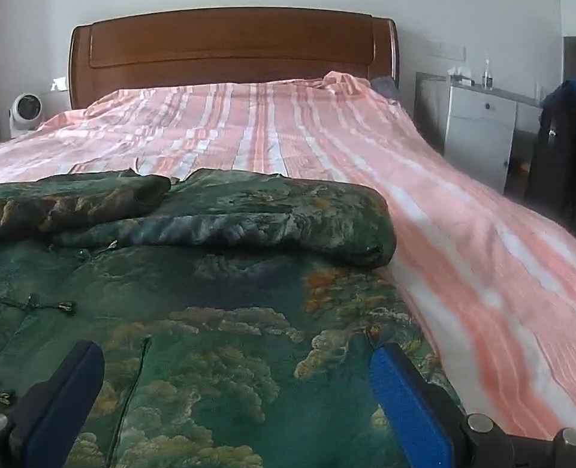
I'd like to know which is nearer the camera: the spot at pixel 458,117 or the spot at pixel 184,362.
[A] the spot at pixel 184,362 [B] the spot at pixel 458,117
[A] the spot at pixel 184,362
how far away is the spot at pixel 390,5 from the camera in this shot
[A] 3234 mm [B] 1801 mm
[B] 1801 mm
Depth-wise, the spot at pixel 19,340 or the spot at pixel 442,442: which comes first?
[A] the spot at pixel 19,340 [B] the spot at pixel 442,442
[B] the spot at pixel 442,442
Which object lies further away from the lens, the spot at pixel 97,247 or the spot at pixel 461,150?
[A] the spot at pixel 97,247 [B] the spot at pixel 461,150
[B] the spot at pixel 461,150
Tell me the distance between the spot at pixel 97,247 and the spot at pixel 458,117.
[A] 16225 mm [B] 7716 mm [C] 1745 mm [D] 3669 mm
[C] 1745 mm
